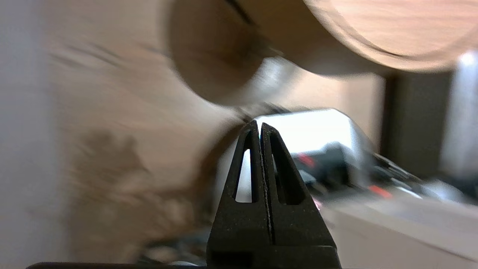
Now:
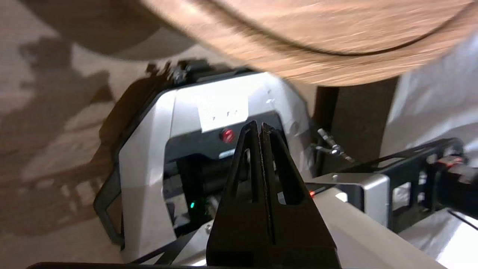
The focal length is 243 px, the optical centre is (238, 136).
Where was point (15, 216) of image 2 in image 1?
[132, 222]
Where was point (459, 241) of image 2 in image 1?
out of view
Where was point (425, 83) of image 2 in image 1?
out of view
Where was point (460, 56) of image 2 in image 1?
out of view
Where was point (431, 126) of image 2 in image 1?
out of view
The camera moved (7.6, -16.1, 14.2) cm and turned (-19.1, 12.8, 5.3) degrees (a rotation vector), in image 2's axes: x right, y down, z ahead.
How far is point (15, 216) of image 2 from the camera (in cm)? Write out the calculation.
Match in image 1: (132, 222)
Lens distortion: small
Without the rotation = (132, 222) rotated by (19.1, -12.8, -5.3) degrees = (75, 155)
Parallax in y = 155 - 216 = -61 px
Pixels from centre = 155 - 136 = 19 px
Depth = (focal length · move down - pixels from centre · move ahead) / parallax = (243 · (-16.1) - 19 · 14.2) / (-61) = (-3912.3 - 269.8) / (-61) = -4182.1 / (-61) = 68.6 cm
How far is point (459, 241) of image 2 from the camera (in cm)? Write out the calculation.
Match in image 1: out of view, so can't triangulate
Depth ≈ 52.5 cm
